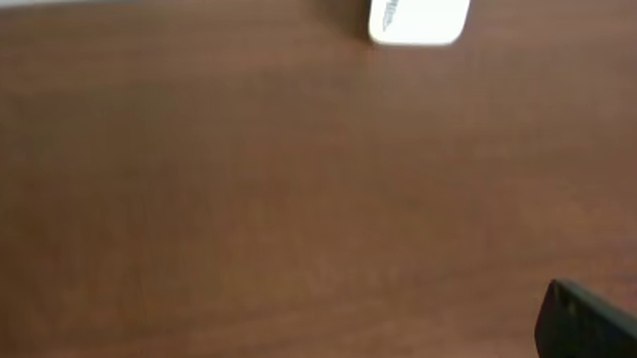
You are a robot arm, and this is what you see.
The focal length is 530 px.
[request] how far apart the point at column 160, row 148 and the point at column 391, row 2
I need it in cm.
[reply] 24.9 cm.
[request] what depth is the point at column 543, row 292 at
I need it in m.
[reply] 0.369 m.
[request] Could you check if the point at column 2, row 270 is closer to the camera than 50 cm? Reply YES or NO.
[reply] YES.
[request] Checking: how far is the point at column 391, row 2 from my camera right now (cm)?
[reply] 48.7 cm.
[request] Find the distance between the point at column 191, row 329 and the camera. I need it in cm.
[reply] 32.6 cm.
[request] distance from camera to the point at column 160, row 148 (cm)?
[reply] 41.6 cm.
